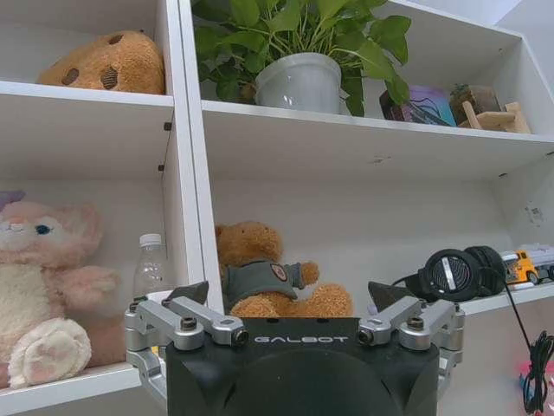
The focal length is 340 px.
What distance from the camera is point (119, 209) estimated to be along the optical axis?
24.86 inches

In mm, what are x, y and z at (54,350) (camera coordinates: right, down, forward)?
(-225, 147, 348)

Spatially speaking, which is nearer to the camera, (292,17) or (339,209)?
(292,17)

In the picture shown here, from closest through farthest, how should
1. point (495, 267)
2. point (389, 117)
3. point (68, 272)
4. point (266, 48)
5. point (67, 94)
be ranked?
point (67, 94), point (68, 272), point (266, 48), point (495, 267), point (389, 117)

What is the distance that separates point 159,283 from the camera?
496mm

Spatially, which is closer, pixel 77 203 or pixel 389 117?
pixel 77 203

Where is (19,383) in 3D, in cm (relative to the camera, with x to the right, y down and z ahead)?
(-25.0, 17.3, 33.4)

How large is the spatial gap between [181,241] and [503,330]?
887 mm

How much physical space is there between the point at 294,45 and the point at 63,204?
500 mm

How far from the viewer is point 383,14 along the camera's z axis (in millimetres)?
813

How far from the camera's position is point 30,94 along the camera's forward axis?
40.6 cm

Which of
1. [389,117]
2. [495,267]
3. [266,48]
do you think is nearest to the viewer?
[266,48]

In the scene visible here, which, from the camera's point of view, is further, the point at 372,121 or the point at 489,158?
the point at 489,158

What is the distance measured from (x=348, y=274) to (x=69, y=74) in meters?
0.67

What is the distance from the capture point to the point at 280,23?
19.12 inches

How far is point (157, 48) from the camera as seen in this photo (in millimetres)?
640

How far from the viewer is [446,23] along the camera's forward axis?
34.69 inches

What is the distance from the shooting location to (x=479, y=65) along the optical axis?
1.07 meters

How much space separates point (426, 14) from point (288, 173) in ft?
1.76

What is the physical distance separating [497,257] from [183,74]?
2.145ft

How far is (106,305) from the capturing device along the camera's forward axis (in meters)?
0.54

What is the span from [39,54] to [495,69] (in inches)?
48.52

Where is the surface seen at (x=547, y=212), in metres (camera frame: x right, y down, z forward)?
(0.757, 0.011, 0.923)
